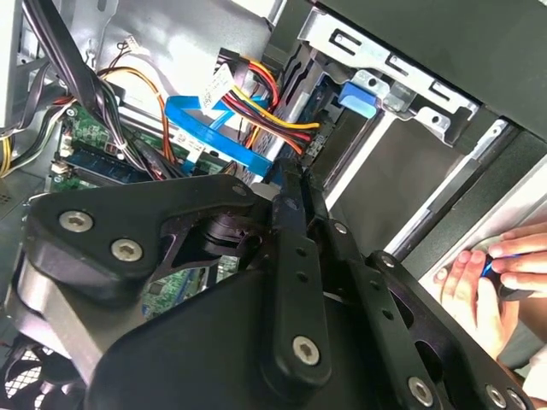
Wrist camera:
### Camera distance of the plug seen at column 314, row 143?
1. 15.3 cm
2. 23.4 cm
1.

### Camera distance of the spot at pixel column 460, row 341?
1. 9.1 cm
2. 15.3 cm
1.

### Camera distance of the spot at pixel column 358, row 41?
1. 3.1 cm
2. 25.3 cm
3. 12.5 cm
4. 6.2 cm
3.

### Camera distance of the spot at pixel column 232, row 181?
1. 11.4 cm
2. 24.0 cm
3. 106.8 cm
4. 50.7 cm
1.

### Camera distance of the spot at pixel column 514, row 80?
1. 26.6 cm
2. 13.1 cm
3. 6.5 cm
2.

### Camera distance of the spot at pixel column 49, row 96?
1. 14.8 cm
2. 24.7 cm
2.

